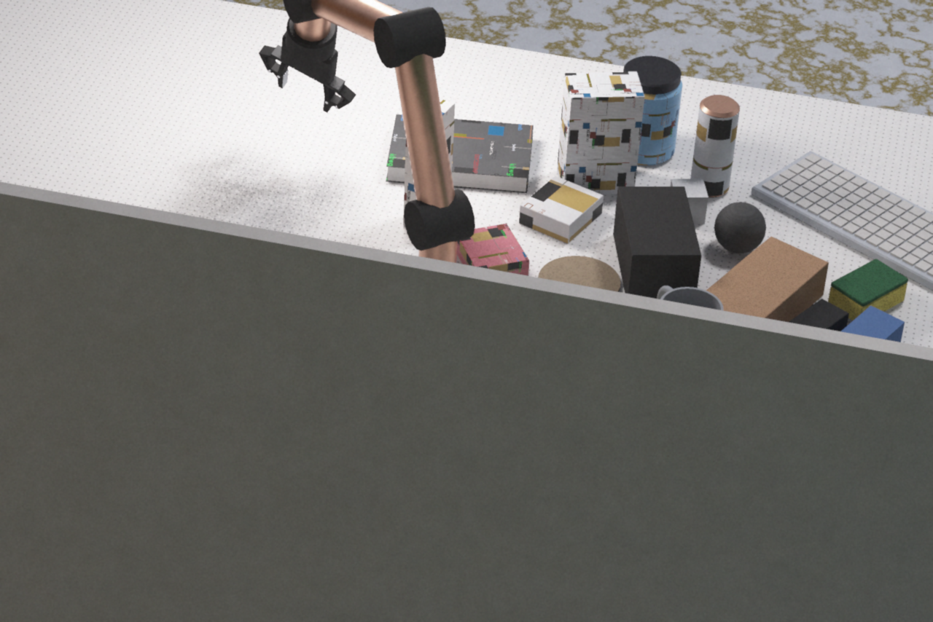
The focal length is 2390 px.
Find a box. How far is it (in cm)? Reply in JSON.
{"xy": [655, 239], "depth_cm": 298.2}
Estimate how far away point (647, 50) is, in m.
4.90
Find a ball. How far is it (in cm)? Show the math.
Position in the image: (740, 227)
Edges: (714, 227), (765, 227)
Size in pixels = 765 - 714 = 51 px
Physical size ~ 6.5 cm
Distance = focal length * physical size / size in pixels = 2390 * 6.5 / 51 = 304.6 cm
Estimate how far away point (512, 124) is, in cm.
326.9
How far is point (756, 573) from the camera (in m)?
2.55
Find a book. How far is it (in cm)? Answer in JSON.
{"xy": [477, 155], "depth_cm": 320.6}
